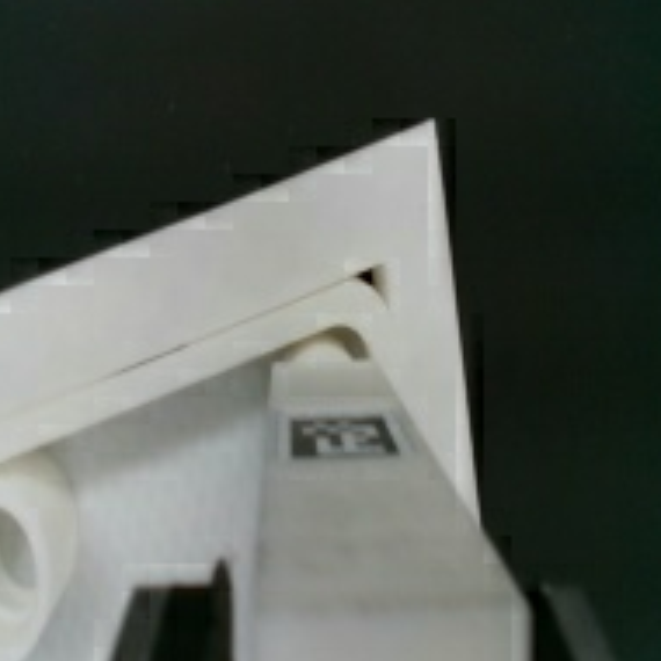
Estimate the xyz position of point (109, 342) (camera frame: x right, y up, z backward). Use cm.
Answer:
(-6.7, -0.2, -16.5)

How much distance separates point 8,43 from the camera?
0.595ft

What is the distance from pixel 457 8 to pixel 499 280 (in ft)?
0.19

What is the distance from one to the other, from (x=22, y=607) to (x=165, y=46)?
0.386 feet

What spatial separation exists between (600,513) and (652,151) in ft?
0.26

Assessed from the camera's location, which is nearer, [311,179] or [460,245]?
[311,179]

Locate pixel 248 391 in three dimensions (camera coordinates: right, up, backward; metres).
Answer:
(-0.029, -0.012, -0.196)

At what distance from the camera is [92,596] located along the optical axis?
0.643 feet

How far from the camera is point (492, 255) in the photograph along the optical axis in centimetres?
20.3

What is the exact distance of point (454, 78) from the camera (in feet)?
0.65

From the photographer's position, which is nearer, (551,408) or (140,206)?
(140,206)

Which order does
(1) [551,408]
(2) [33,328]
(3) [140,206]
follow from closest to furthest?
(2) [33,328], (3) [140,206], (1) [551,408]

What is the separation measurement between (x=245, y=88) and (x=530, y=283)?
111mm

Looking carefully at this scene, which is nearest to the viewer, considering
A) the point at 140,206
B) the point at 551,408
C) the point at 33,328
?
the point at 33,328

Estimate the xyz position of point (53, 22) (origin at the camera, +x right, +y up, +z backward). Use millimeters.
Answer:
(-92, 58, -182)

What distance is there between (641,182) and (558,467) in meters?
0.07

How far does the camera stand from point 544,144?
203mm

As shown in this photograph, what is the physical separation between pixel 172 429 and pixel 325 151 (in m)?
0.08

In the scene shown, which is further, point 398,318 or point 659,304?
point 659,304

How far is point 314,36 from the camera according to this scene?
19.2 centimetres

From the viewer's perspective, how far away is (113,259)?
6.43 inches

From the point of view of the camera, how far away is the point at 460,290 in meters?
0.20

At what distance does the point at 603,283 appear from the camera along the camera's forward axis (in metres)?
0.21
